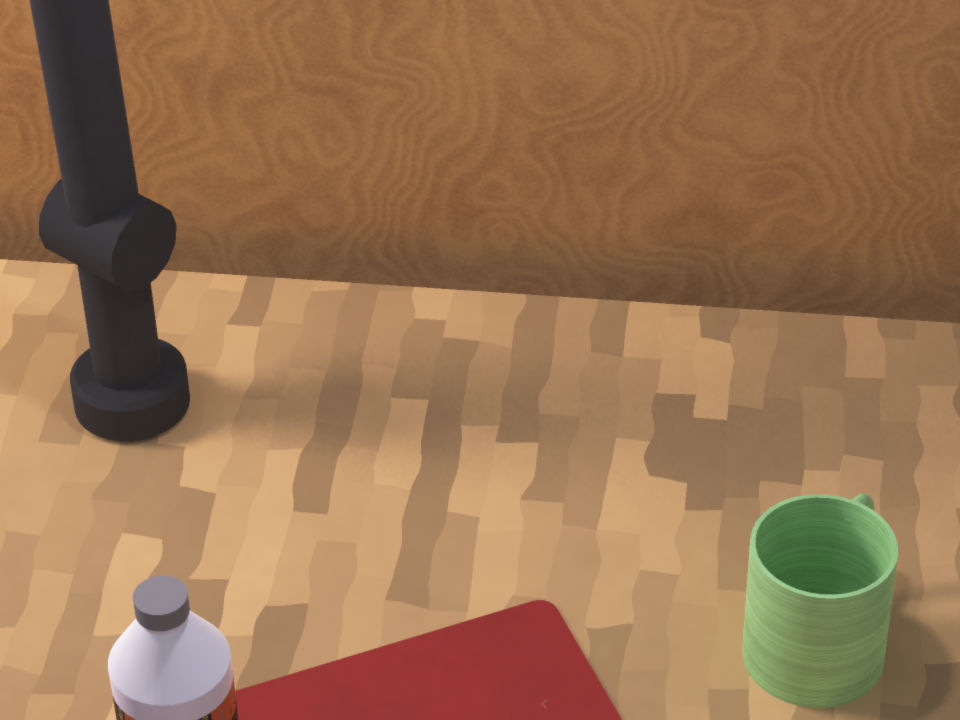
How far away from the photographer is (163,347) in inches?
69.41

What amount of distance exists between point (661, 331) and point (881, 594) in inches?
14.52

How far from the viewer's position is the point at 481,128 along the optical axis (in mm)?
1816

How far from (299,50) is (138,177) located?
0.176 meters

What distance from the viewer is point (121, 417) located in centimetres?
172.3

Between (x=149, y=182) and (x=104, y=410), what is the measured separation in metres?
0.233

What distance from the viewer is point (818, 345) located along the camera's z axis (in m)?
1.807

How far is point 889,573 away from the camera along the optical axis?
1503 millimetres

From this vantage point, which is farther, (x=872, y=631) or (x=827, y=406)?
(x=827, y=406)

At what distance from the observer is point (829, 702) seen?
5.081 feet

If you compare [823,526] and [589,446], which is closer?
[823,526]

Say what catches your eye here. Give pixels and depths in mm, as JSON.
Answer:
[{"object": "bottle", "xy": [170, 660], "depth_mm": 1399}]

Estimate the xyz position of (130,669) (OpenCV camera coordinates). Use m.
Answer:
(-0.192, 0.170, 1.407)

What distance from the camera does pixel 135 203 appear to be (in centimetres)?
164.0

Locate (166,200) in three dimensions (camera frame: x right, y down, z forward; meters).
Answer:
(-0.233, -0.118, 1.895)

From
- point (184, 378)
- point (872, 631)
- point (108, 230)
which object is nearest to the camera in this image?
point (872, 631)

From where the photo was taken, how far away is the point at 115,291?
5.489 feet

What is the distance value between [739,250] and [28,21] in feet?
1.754
